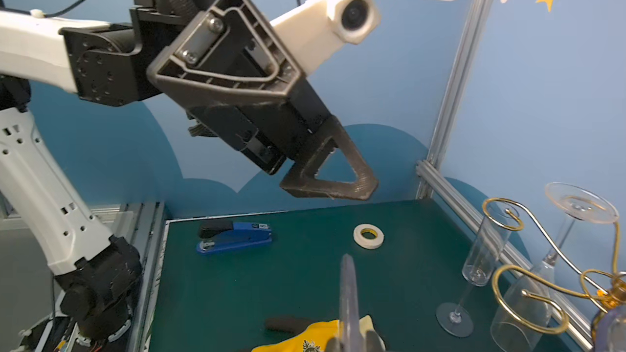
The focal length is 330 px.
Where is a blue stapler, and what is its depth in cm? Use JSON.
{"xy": [222, 235], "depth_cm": 70.6}
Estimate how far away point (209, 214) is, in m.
0.853
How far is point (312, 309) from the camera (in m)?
0.621
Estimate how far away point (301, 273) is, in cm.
69.2
